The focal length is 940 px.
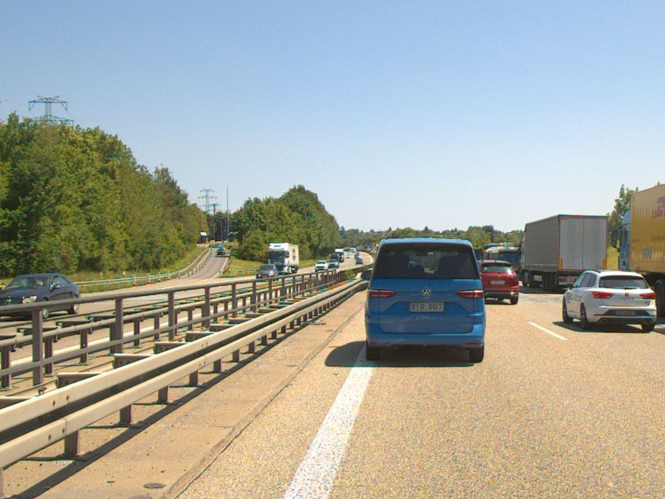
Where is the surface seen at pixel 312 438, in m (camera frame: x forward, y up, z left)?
(8.45, -1.60, 0.17)

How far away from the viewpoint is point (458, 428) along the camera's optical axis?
8911 mm

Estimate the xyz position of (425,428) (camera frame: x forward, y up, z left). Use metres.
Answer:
(8.90, -1.63, -0.88)

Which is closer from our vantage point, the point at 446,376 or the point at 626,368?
the point at 446,376

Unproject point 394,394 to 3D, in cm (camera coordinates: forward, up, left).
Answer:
(1116, -164, -74)

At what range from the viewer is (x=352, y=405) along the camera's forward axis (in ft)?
33.9

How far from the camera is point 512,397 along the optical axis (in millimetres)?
10861

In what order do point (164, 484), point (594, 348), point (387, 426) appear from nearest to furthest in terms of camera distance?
1. point (164, 484)
2. point (387, 426)
3. point (594, 348)

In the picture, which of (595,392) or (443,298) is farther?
(443,298)

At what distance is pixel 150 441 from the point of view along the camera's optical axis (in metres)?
7.96

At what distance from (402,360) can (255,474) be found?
8.19 meters

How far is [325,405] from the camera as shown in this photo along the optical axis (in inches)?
408

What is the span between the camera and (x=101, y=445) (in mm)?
7859

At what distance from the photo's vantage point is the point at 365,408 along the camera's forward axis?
10.1 metres

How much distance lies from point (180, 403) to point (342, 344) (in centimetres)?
827

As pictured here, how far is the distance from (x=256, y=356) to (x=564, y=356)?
5.11m

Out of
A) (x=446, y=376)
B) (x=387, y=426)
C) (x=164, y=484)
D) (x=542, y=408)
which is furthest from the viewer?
(x=446, y=376)

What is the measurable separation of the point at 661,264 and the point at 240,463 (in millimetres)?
23631

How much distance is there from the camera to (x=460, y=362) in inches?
579

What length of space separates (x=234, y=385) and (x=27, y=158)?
204ft

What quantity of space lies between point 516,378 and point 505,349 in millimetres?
4032

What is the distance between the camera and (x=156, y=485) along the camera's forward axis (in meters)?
6.47

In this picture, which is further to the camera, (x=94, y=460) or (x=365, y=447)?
(x=365, y=447)
